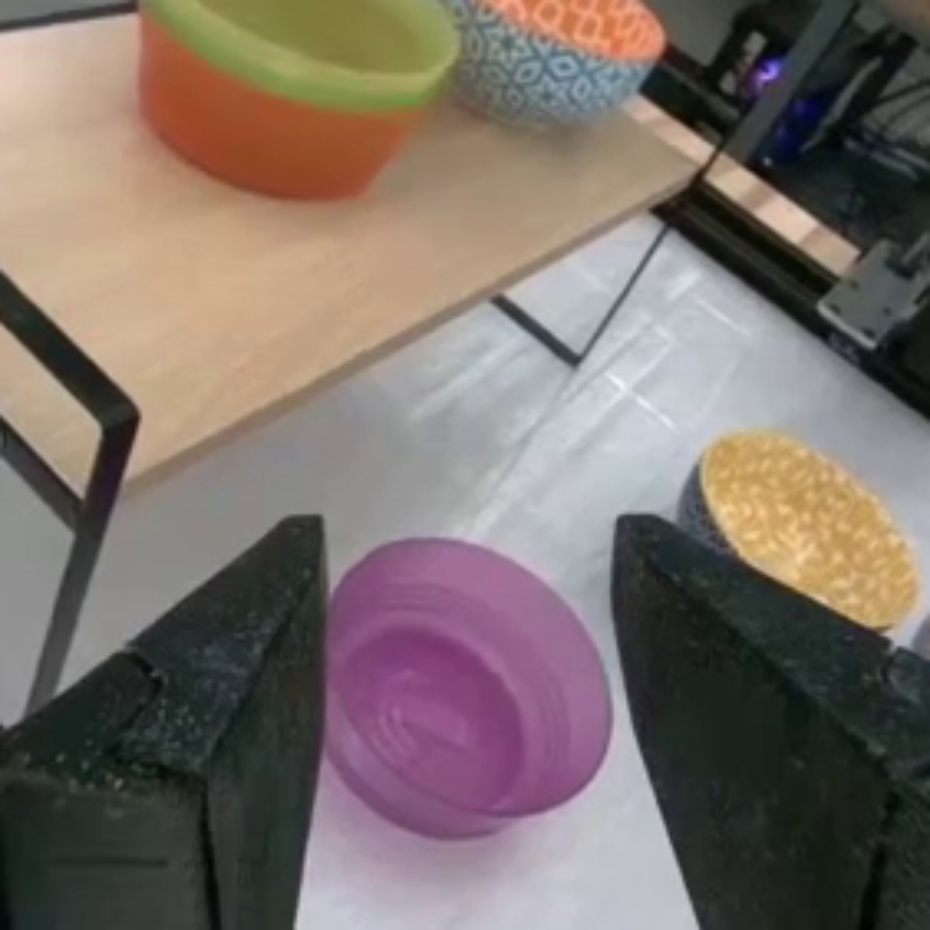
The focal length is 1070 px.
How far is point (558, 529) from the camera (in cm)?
54.5
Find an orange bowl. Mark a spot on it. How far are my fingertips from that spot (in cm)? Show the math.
Where the fingertips would meet: at (476, 566), depth ≈ 11.0 cm
Orange bowl: at (272, 113), depth ≈ 36.7 cm
Ahead = object depth − fingertip depth = 36.7 − 11.0 = 25.7 cm
Right of the fingertips ≈ -4.6 cm
Down from the fingertips ≈ -11.0 cm
Straight-line distance = √(ahead² + right² + down²) = √(25.7² + (-4.6)² + (-11.0)²) = 28.3 cm
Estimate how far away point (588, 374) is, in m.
0.654
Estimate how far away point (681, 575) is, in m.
0.089
